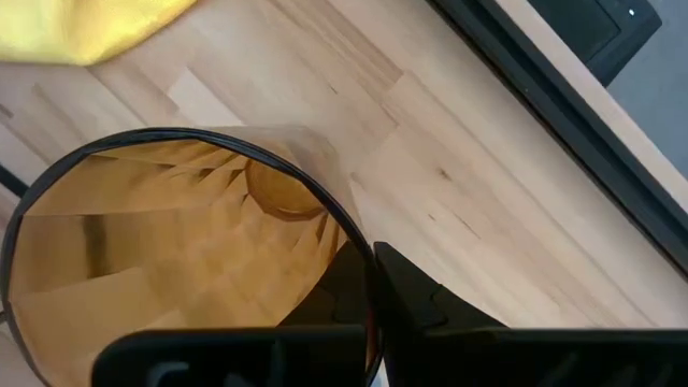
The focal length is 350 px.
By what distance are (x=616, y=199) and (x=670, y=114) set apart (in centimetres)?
98.7

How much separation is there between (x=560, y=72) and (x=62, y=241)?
0.244 metres

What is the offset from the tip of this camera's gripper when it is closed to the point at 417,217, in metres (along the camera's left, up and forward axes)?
(-0.041, 0.003, 0.128)

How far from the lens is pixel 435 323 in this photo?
0.062 m

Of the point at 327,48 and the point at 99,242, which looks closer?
the point at 99,242

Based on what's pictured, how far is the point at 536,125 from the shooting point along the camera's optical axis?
0.724ft

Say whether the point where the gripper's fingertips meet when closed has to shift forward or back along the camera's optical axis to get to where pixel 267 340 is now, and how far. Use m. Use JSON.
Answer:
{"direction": "back", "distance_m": 0.073}

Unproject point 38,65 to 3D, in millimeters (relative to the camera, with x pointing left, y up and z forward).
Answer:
(201, 86, 230)

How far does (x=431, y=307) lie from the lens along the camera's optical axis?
6.7 cm

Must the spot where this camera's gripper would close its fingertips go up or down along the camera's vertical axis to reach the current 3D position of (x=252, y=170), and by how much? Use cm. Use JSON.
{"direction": "up", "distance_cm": 3.3}

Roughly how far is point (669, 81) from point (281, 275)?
1193mm

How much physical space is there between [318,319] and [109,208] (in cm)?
8.1

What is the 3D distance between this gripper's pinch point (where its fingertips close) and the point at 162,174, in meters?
0.079

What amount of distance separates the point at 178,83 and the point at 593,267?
30.4 centimetres

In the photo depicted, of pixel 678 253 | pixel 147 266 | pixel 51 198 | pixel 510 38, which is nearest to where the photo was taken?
pixel 51 198

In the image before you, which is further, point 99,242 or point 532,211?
point 532,211

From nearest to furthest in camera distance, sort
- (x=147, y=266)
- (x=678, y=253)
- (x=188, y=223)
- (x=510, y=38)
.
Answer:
(x=147, y=266)
(x=188, y=223)
(x=510, y=38)
(x=678, y=253)

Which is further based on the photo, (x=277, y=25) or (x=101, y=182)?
(x=277, y=25)

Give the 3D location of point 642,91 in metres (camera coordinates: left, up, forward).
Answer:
(-0.782, 0.267, 0.899)

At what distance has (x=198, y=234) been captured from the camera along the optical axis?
0.481 ft

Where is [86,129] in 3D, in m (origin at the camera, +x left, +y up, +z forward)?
(0.174, 0.045, 0.237)

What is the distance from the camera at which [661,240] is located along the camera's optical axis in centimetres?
21.9

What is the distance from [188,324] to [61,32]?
0.205 metres

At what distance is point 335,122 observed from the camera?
22.8 cm

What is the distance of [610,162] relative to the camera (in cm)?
20.7

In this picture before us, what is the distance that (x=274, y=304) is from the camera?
0.459ft

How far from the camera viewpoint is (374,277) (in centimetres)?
8.9
